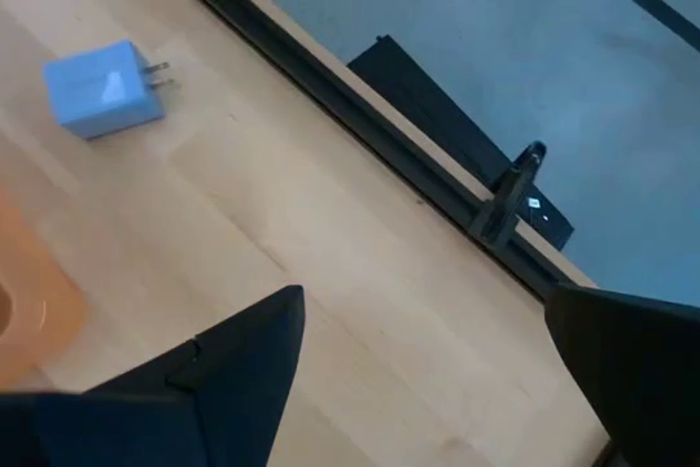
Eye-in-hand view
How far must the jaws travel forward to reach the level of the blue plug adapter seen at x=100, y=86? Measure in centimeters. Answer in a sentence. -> To be level with the blue plug adapter seen at x=100, y=86, the gripper must still advance 18.4 cm.
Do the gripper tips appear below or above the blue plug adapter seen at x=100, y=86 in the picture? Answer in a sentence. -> The gripper tips appear below the blue plug adapter seen at x=100, y=86 in the picture.
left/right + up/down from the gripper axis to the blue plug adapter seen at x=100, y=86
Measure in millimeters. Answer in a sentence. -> The alignment correction needed for the blue plug adapter seen at x=100, y=86 in the gripper frame is 194 mm left and 49 mm up.
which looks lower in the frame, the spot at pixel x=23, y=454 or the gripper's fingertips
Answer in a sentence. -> In the frame, the spot at pixel x=23, y=454 appears lower than the gripper's fingertips.
